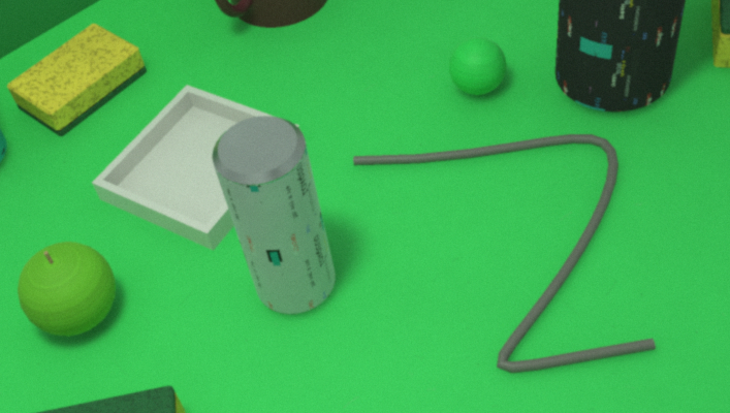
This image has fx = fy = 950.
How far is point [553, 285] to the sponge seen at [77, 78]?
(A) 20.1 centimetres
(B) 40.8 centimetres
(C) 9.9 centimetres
B
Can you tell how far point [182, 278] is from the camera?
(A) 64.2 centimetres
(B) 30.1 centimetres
A
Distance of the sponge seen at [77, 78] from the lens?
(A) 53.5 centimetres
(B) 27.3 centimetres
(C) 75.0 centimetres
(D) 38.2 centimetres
C
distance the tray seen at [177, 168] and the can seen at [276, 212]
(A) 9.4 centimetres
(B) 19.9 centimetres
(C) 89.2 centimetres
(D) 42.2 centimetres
B
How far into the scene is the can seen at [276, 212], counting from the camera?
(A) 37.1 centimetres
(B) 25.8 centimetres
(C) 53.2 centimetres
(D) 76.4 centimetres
C
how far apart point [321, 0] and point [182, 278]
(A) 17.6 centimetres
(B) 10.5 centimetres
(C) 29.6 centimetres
C
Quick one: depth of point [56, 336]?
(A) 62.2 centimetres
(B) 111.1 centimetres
A
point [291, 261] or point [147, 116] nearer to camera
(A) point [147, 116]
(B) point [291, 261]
B
